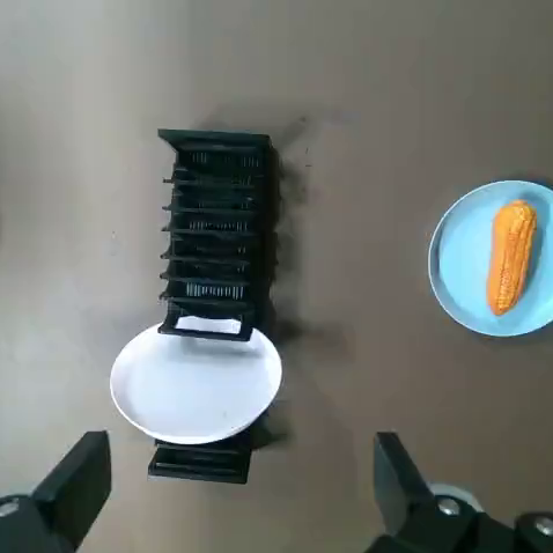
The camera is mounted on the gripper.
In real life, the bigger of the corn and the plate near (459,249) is the plate.
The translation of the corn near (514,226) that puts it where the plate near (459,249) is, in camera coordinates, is 4 centimeters to the left, 2 centimeters down and 5 centimeters forward.
